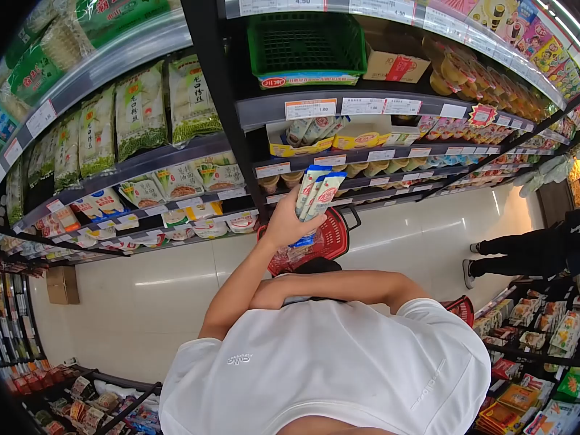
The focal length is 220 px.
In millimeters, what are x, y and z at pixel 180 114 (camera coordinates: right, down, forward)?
(-228, -208, 381)

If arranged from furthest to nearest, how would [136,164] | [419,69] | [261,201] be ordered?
[261,201]
[136,164]
[419,69]

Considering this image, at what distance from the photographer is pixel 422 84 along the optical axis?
383mm

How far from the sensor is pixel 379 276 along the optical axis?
39.5 centimetres

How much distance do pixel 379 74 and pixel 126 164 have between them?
0.584 metres

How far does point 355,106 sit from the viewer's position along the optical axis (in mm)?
374

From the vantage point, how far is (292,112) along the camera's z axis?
36.8 centimetres

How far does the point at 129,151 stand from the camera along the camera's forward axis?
38.2 cm

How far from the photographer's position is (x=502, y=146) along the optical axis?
660 millimetres

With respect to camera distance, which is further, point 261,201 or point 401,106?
point 261,201

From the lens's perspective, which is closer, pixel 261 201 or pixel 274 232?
pixel 274 232

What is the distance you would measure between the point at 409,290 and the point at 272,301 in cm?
27.6

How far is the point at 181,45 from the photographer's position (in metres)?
0.170

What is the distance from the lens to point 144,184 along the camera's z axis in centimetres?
57.6

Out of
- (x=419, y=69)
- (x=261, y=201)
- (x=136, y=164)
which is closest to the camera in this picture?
(x=419, y=69)

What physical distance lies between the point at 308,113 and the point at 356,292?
1.158ft

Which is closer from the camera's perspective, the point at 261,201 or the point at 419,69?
the point at 419,69

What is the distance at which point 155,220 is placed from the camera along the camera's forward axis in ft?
2.872

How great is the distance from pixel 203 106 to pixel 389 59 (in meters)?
0.380

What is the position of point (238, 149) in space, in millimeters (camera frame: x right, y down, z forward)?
(-108, -141, 437)

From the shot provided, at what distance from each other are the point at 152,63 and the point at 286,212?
0.469 meters

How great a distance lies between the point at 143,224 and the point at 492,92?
4.672ft

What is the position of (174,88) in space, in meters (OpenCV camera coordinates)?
(-0.253, -0.275, 0.372)
